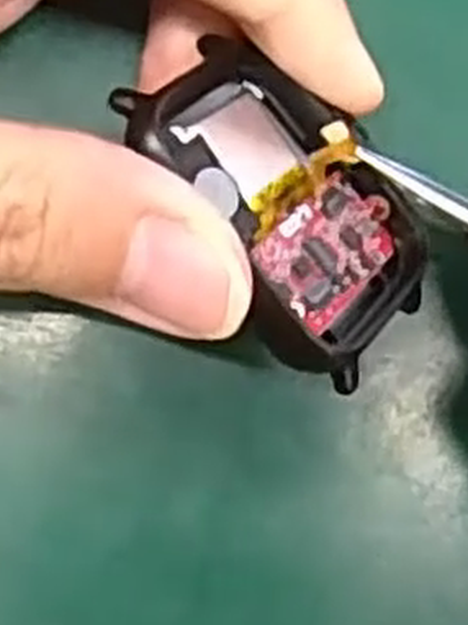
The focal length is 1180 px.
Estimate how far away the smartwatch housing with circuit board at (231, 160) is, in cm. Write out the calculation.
Opposite edges: (129, 90), (347, 395)
Actual size ≈ 5.2 cm
Apparent size = sqrt((347 - 129)^2 + (395 - 90)^2) = 375 px
Distance from the camera = focal length * actual size / apparent size = 1180 * 5.2 / 375 = 16.4 cm
